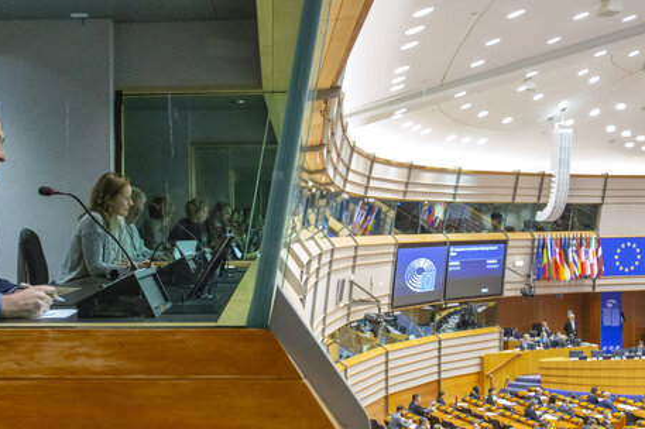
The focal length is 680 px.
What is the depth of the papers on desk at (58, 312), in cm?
159.3
